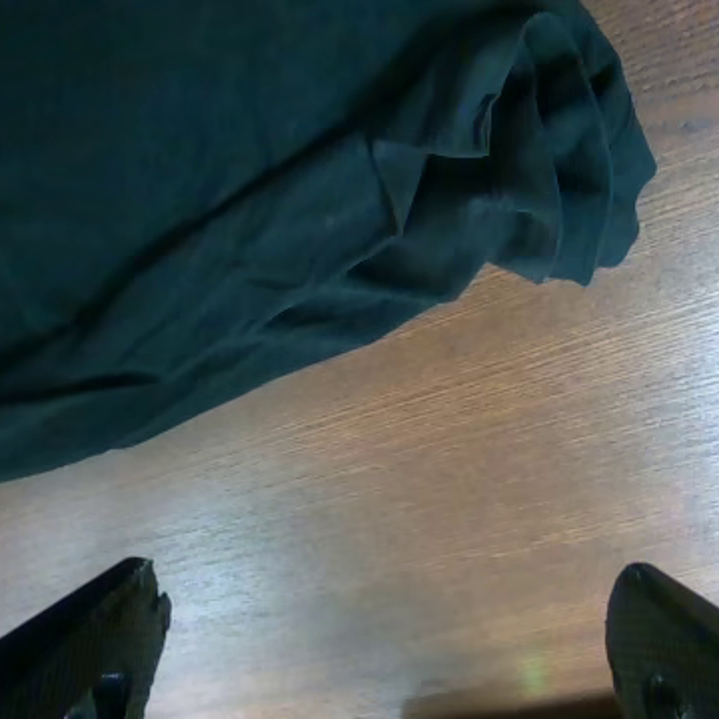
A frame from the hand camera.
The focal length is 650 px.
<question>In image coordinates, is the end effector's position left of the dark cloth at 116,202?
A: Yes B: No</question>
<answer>B</answer>
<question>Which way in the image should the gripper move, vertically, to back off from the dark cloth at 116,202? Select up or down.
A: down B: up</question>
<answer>A</answer>
